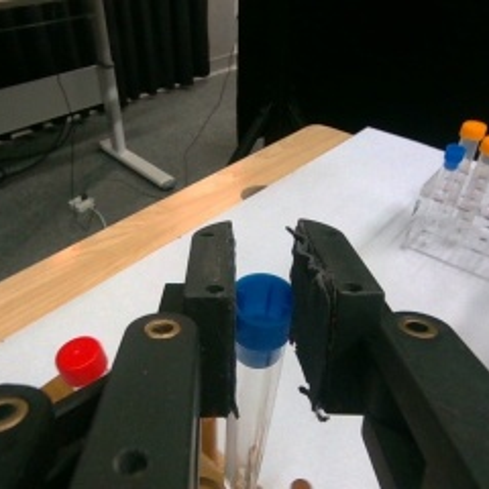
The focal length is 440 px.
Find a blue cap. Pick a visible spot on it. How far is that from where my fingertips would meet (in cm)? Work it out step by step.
Where the fingertips would meet: pixel (259, 274), depth: about 11.4 cm
Blue cap: pixel (265, 300), depth: about 9.2 cm
Forward = object depth - fingertip depth = 9.2 - 11.4 = -2.2 cm
Right of the fingertips: about -0.1 cm
Down from the fingertips: about 0.4 cm
Straight-line distance = sqrt(forward^2 + right^2 + down^2) = sqrt((-2.2)^2 + (-0.1)^2 + 0.4^2) = 2.2 cm
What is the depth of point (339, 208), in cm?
52.5
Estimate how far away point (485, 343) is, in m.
0.366
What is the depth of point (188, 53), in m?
2.565
